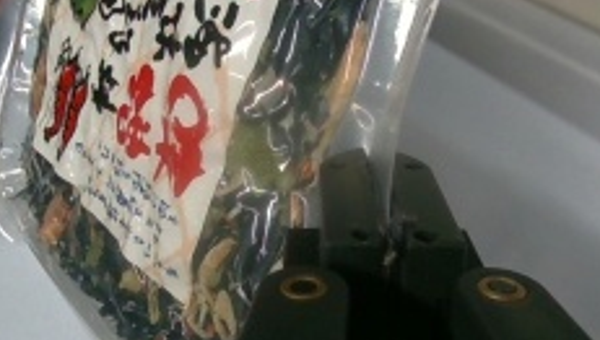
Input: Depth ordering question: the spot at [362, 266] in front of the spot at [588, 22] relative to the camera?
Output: yep
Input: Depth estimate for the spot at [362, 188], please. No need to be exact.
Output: approx. 0.09 m
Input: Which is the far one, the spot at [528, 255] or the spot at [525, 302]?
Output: the spot at [528, 255]
